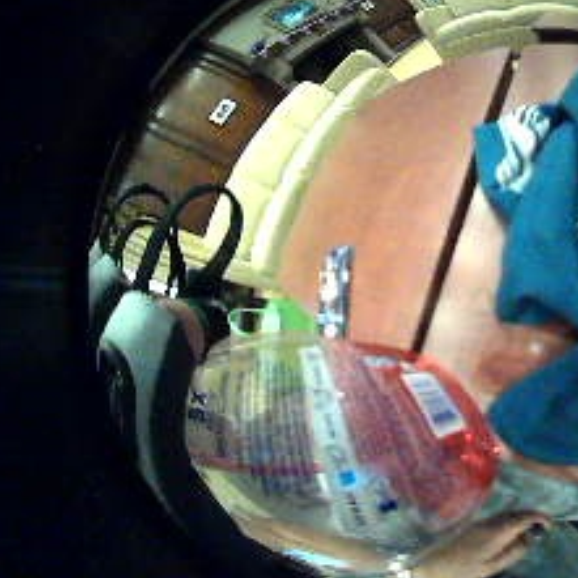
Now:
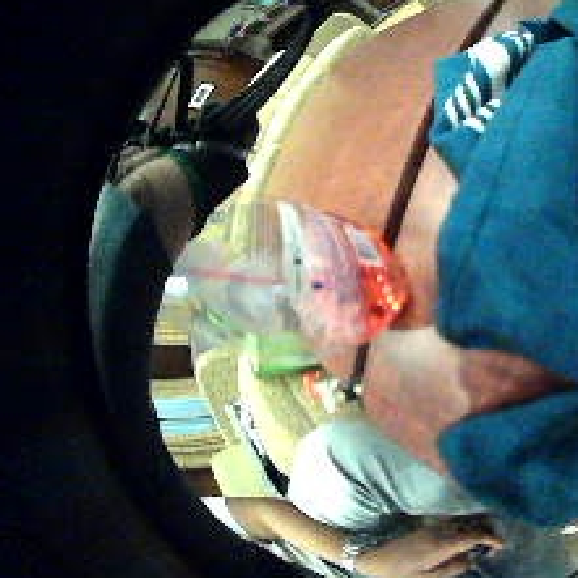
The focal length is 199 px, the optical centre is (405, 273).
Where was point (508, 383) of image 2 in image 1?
[540, 350]
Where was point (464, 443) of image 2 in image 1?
[514, 403]
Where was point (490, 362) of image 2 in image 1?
[527, 337]
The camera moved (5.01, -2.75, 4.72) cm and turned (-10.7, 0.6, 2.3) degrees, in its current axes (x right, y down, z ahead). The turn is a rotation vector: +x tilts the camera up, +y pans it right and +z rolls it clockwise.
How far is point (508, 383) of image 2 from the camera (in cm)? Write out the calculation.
Same point in image 1: (540, 350)
Lens distortion: too large to triangulate
Estimated depth ~ 8.8 cm
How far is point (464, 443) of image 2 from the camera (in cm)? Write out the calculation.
Same point in image 1: (514, 403)
Lens distortion: too large to triangulate
Estimated depth ~ 8.8 cm
